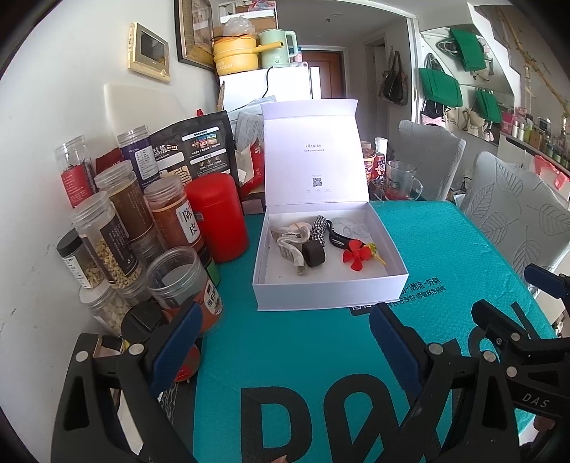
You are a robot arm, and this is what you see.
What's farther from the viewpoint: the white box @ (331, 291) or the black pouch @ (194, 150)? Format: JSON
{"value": "black pouch"}
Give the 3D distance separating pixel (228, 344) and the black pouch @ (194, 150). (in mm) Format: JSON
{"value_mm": 368}
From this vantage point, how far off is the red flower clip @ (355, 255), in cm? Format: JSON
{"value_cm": 36}
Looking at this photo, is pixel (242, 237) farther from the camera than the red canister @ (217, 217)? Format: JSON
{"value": true}
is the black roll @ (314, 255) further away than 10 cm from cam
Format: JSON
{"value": true}
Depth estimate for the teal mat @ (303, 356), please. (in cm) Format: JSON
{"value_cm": 25}
